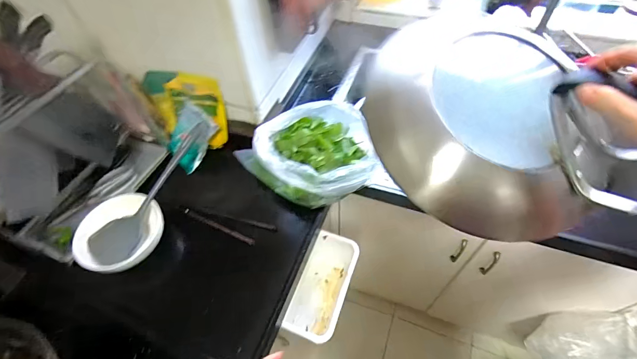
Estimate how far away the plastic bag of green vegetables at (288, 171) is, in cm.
64.1
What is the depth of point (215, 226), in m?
0.64
